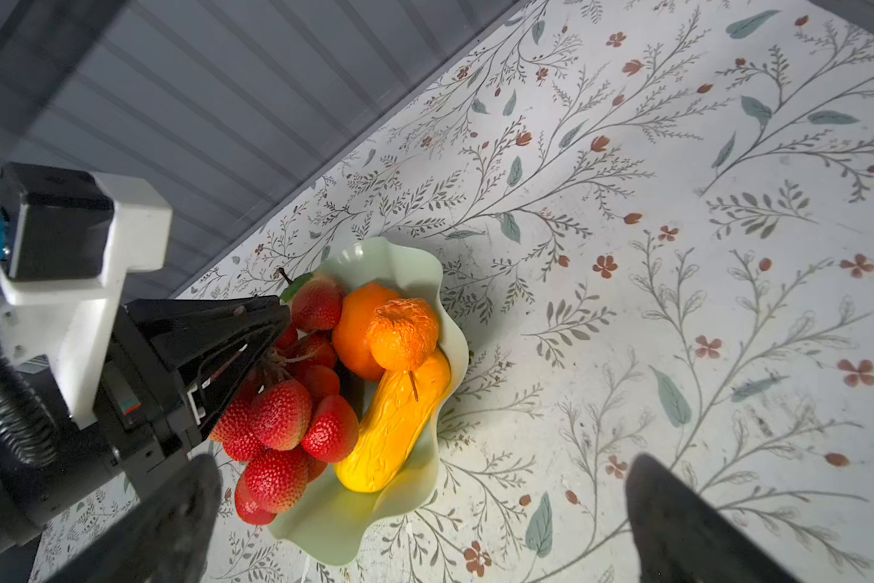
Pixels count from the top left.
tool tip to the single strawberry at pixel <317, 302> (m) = 0.251
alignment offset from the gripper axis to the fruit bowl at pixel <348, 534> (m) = left by 0.048, down by 0.191
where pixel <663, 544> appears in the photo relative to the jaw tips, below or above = below
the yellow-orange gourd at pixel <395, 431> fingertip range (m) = 0.215
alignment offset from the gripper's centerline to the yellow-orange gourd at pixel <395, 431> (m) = left by 0.019, down by 0.157
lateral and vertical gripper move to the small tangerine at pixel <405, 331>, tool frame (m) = left by 0.011, down by 0.085
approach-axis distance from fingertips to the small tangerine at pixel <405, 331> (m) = 0.159
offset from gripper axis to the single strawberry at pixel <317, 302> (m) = left by 0.083, down by 0.100
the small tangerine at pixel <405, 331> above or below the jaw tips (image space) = above
